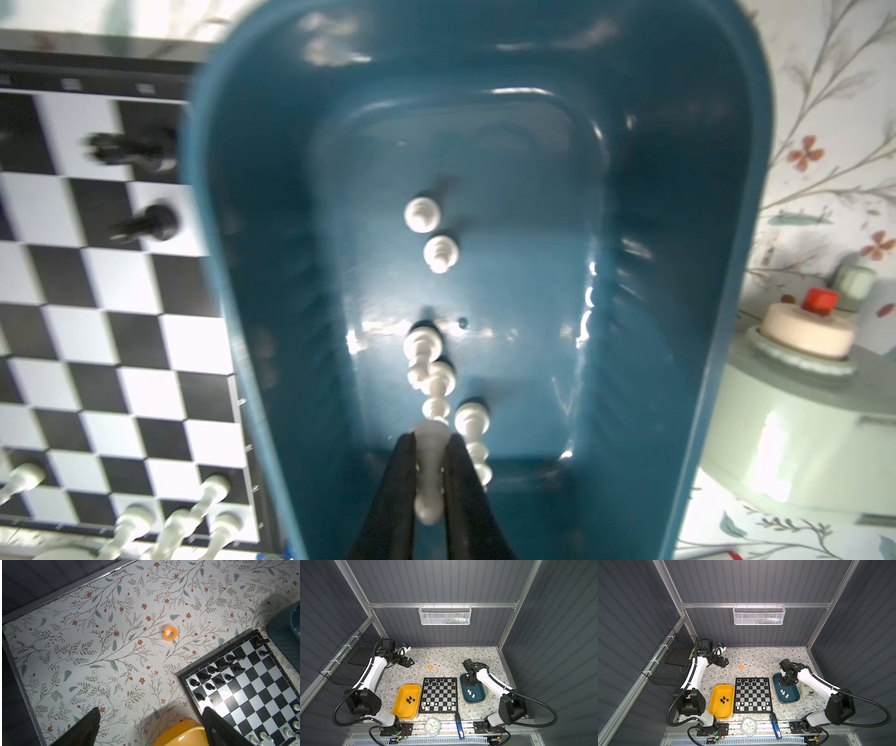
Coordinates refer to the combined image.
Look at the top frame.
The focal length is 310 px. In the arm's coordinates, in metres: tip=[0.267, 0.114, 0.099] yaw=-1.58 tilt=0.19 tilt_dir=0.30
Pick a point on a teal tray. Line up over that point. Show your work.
Teal tray: at (680, 243)
Where the gripper would land: (428, 451)
Offset right in the picture: about 0.087 m
Offset up in the picture: about 0.054 m
Picture right, in the arm's axes = (cos(yaw), sin(yaw)) = (cos(-1.58), sin(-1.58)) = (-0.009, -1.000)
Picture up, in the arm's axes = (-sin(yaw), cos(yaw)) = (1.000, -0.009)
Move = offset right * picture right + offset up * picture up = 0.087 * (-0.009, -1.000) + 0.054 * (1.000, -0.009) = (0.053, -0.087) m
Goal = tip + move = (0.267, 0.114) + (0.053, -0.087) = (0.320, 0.027) m
Length of the move = sqrt(0.053^2 + (-0.087)^2) = 0.102 m
Already lined up (within 0.02 m)? 0.102 >= 0.02, so no
